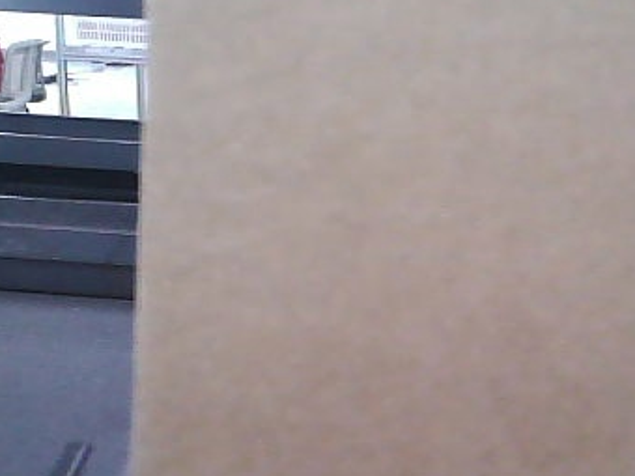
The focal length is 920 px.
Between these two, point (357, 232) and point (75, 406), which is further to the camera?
point (75, 406)

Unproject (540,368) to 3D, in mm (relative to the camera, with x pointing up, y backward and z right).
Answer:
(-12, -83, 20)

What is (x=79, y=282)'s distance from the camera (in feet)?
3.416

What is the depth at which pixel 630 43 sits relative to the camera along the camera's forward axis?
0.081 m

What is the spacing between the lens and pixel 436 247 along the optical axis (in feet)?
0.270

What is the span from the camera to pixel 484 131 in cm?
8.2

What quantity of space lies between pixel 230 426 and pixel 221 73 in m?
0.032

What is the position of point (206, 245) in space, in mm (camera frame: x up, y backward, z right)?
(-1, -85, -10)

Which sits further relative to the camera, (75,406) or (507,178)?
(75,406)

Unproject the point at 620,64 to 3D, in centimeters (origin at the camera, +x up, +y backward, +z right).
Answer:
(1.6, -8.1, 2.7)

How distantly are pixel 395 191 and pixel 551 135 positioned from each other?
15 mm

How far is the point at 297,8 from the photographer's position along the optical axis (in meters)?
0.083

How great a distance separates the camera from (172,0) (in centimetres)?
8.4

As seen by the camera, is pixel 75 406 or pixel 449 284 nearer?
pixel 449 284

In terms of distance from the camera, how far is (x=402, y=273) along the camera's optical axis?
0.272ft

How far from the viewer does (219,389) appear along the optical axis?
0.086 metres

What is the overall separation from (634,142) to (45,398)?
765 millimetres

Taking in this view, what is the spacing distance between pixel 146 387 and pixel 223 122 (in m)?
0.026

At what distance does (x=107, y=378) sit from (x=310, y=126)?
0.774 meters

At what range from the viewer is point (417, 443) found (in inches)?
3.32
